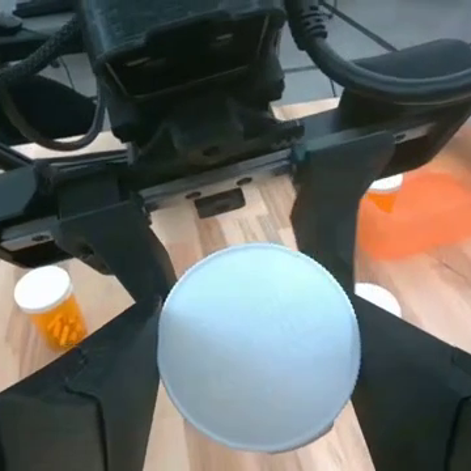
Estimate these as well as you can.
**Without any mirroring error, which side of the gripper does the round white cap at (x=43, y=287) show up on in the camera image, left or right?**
left

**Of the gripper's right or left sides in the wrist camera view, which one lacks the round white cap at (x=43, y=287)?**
right

